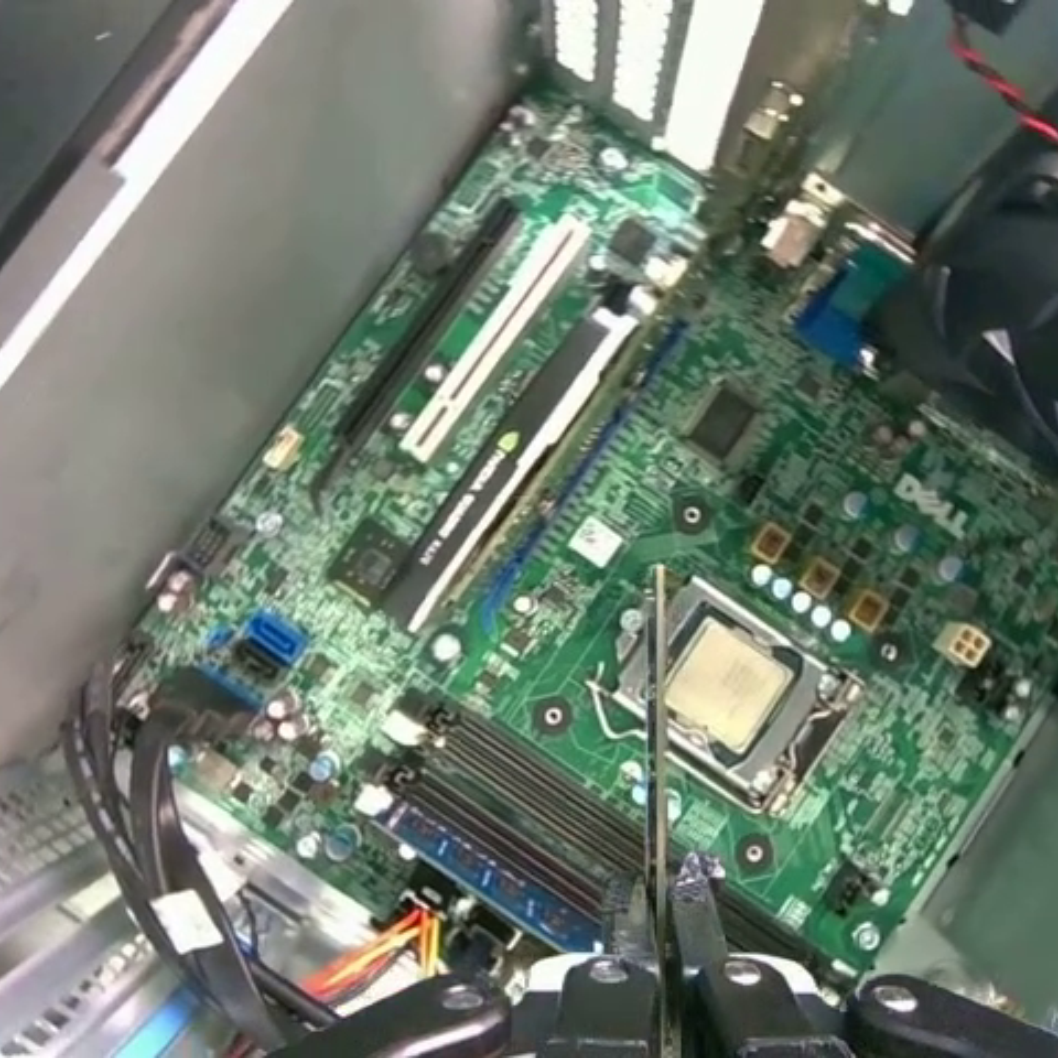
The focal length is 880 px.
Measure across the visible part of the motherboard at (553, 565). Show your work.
Real size ≈ 24.8 cm
Edge pixels: (314, 382), (946, 866)
Size in the image = √((946 - 314)² + (866 - 382)²) = 796 px
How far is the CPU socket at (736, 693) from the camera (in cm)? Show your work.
Real size ≈ 4.9 cm
Edge pixels: (687, 768), (777, 632)
Size in the image = √((777 - 687)² + (768 - 632)²) = 163 px
Distance = focal length · real size / size in the image = 880 · 4.9 / 163 = 26.5 cm
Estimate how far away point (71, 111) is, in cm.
11.3
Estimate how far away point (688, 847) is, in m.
0.268
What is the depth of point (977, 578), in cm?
27.5
